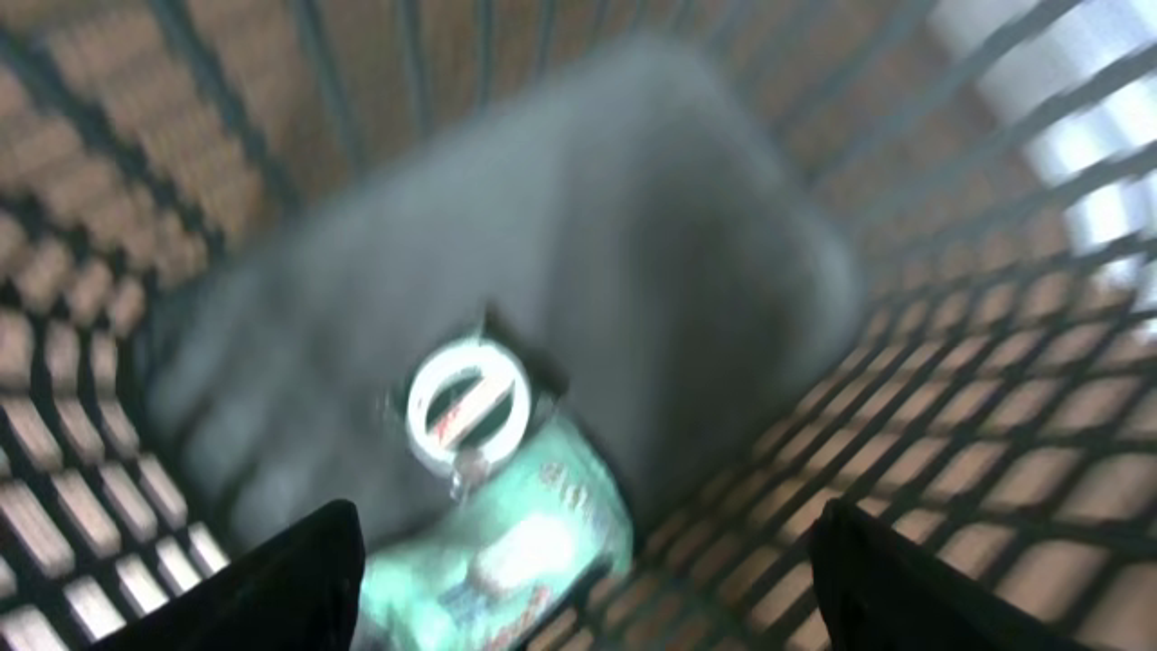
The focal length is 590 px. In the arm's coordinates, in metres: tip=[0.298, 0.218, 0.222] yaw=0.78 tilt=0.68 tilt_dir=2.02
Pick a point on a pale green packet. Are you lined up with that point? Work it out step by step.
Pale green packet: pixel (463, 586)
Going straight down, the gripper lands at: (480, 471)
Offset right in the picture ≈ -0.005 m
Offset up in the picture ≈ -0.049 m
Picture right, in the arm's axes = (cos(yaw), sin(yaw)) = (cos(0.78), sin(0.78)) = (0.711, 0.703)
Picture up, in the arm's axes = (-sin(yaw), cos(yaw)) = (-0.703, 0.711)
Move = offset right · picture right + offset up · picture up = -0.005 · (0.711, 0.703) + (-0.049) · (-0.703, 0.711) = (0.031, -0.038) m
New position = tip + move = (0.298, 0.218) + (0.031, -0.038) = (0.329, 0.180) m
Distance to move = √(0.031² + (-0.038)²) = 0.049 m
Lined up (within 0.02 m)? 0.049 ≥ 0.02, so no
